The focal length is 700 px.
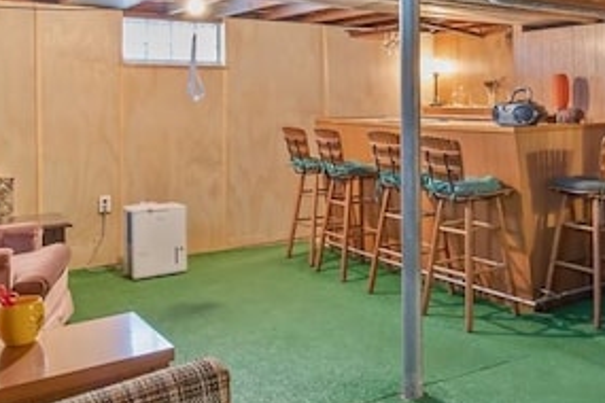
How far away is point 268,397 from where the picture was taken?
11.0ft

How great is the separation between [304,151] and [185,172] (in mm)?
1170

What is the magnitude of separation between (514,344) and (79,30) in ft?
13.4

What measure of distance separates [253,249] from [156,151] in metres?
1.17

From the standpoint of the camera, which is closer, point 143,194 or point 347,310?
point 347,310

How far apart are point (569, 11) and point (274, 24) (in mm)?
3134

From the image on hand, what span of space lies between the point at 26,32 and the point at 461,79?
13.8ft

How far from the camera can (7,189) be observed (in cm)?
556

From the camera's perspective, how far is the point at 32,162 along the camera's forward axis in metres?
5.78

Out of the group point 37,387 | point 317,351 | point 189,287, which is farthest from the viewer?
point 189,287

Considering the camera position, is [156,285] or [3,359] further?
[156,285]

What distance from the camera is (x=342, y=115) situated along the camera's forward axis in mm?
6840

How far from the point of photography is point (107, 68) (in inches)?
232

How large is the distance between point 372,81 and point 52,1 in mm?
2921

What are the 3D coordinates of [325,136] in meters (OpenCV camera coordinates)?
(0.18, -0.49, 5.32)

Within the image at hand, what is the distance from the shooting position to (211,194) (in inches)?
250

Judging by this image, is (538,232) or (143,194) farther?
(143,194)

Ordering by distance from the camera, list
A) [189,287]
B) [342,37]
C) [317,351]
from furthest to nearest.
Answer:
[342,37], [189,287], [317,351]

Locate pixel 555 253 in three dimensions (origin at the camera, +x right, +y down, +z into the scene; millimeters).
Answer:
(1565, 334, 4208)

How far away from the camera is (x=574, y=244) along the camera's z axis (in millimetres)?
4491

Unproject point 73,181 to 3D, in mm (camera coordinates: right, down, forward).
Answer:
(-1729, -193, 5922)

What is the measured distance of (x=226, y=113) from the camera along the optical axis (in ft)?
20.8

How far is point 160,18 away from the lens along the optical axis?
6020mm
